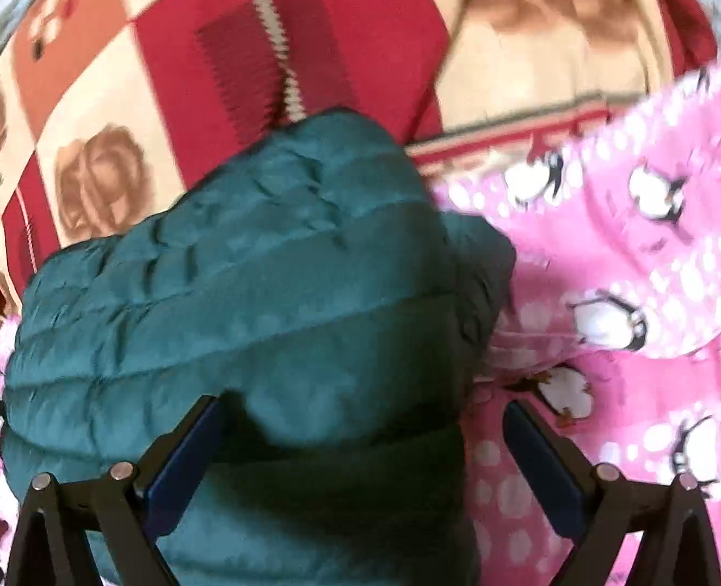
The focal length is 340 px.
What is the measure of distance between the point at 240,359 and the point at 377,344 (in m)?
0.055

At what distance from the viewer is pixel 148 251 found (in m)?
0.190

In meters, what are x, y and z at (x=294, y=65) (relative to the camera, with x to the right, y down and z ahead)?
(-0.052, -0.182, 0.217)

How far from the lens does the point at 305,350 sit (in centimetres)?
11.8

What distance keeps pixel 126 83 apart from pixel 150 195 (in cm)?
12.9

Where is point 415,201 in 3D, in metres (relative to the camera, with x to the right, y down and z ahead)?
(0.025, -0.043, 0.150)

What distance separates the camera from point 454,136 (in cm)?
22.4

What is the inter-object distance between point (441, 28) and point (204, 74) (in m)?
0.198

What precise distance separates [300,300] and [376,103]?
177mm

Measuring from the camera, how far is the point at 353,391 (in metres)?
0.105

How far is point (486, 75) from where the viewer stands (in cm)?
20.1

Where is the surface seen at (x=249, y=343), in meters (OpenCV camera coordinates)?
(-0.045, 0.020, 0.129)

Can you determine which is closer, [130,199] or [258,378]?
[258,378]

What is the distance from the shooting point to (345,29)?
199 millimetres

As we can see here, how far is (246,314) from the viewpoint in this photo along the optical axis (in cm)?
13.3

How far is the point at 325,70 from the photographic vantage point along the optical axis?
0.217 meters

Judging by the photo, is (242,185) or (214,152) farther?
(214,152)

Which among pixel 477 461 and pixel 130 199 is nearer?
pixel 477 461

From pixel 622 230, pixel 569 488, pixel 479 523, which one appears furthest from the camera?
pixel 622 230

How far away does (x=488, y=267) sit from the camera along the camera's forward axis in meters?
0.154

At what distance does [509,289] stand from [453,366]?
0.096 metres

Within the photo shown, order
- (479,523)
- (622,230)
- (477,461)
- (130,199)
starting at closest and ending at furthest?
(479,523)
(477,461)
(622,230)
(130,199)

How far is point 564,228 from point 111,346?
282mm
